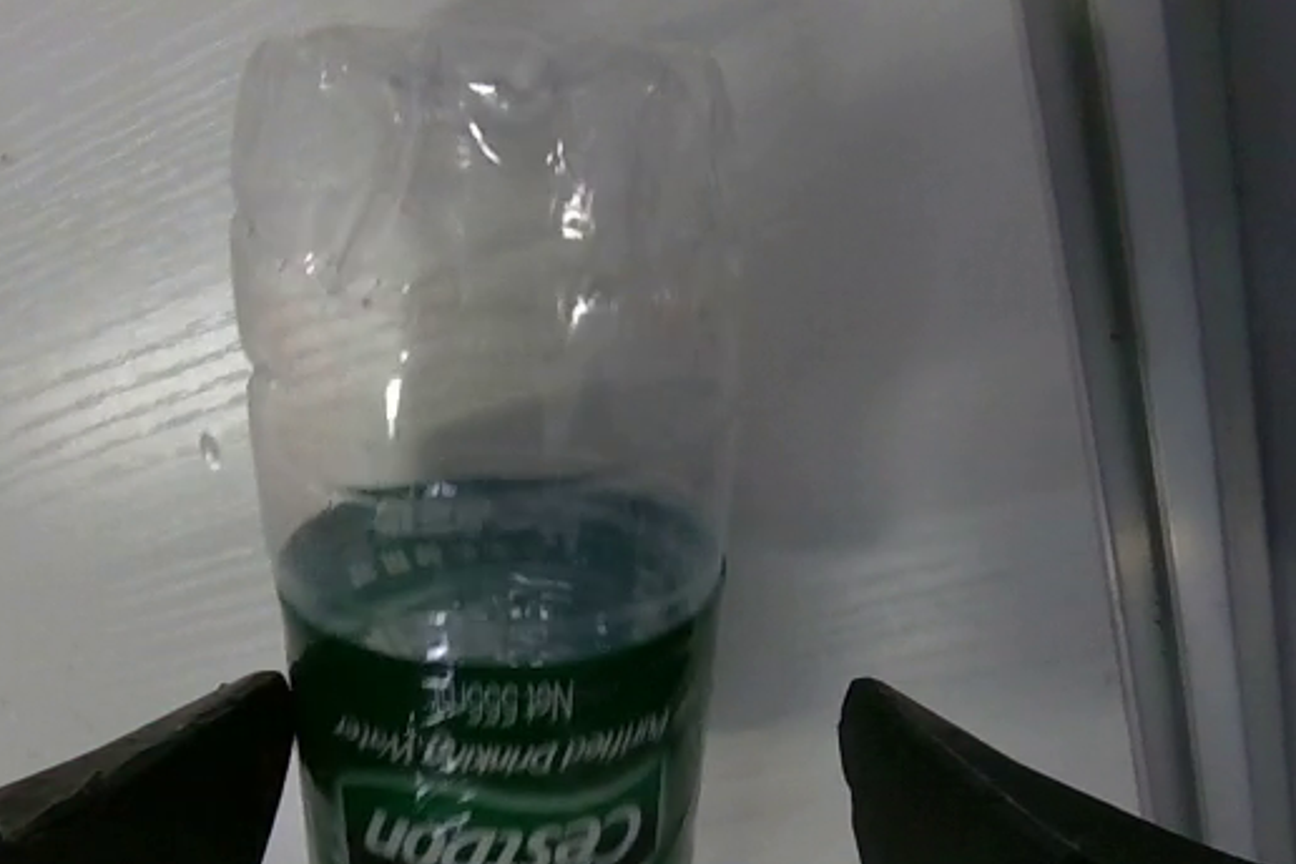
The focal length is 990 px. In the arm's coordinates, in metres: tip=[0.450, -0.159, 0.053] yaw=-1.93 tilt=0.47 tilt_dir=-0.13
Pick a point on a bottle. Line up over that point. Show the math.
Bottle: pixel (486, 277)
Going straight down, the gripper lands at: (561, 699)
Offset right in the picture: about -0.014 m
Offset up in the picture: about 0.059 m
Picture right, in the arm's axes = (cos(yaw), sin(yaw)) = (cos(-1.93), sin(-1.93)) = (-0.352, -0.936)
Picture up, in the arm's axes = (-sin(yaw), cos(yaw)) = (0.936, -0.352)
Move = offset right * picture right + offset up * picture up = -0.014 * (-0.352, -0.936) + 0.059 * (0.936, -0.352) = (0.060, -0.008) m
Goal = tip + move = (0.450, -0.159) + (0.060, -0.008) = (0.510, -0.167) m
Length of the move = sqrt(0.060^2 + (-0.008)^2) = 0.061 m
Lined up already (within 0.02 m)? 0.061 >= 0.02, so no
